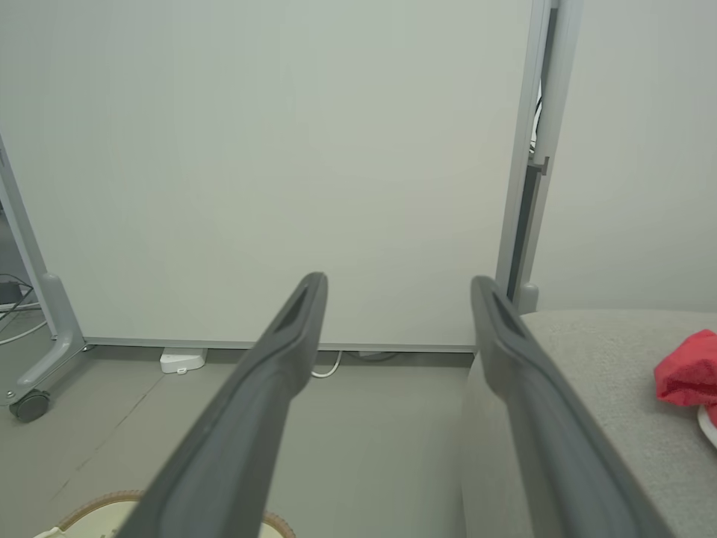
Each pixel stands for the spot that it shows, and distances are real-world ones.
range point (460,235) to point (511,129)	21.2cm
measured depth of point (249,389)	7.2cm
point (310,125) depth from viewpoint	65.3cm
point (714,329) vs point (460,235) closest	Point (714,329)
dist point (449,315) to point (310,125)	47.3cm
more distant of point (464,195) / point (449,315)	Point (449,315)
